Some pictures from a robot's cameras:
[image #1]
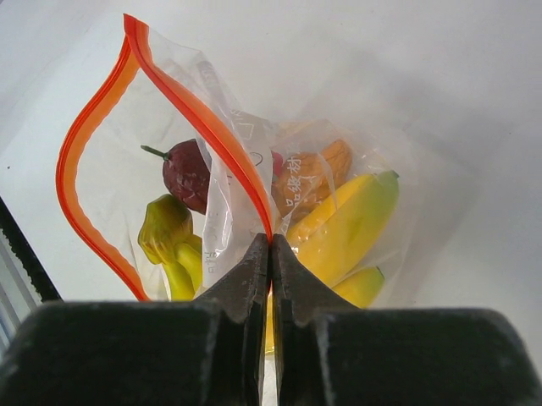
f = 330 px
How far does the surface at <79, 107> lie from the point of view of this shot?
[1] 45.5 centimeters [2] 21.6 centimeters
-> 1
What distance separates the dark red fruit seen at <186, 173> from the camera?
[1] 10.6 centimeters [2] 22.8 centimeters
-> 2
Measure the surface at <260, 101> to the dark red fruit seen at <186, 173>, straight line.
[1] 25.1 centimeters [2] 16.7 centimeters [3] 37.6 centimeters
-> 2
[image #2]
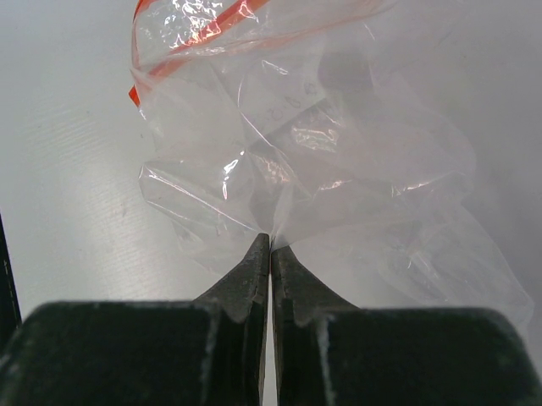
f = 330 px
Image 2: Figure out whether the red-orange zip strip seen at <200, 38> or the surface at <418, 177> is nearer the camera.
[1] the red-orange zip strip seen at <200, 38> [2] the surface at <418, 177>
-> 2
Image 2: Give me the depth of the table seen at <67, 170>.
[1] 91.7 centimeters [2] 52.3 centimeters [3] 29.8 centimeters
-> 3
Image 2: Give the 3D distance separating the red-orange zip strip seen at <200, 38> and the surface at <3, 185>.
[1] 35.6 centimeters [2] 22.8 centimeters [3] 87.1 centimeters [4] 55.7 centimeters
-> 2
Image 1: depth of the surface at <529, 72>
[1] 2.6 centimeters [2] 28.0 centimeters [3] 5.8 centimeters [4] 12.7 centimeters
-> 2
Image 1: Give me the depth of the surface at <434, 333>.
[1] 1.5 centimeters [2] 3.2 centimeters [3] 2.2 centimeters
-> 2
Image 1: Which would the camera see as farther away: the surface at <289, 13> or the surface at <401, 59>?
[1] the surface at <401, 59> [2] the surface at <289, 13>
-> 2
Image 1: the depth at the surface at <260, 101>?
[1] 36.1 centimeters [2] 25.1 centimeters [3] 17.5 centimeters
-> 1
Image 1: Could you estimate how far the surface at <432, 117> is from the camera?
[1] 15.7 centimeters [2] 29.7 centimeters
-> 2
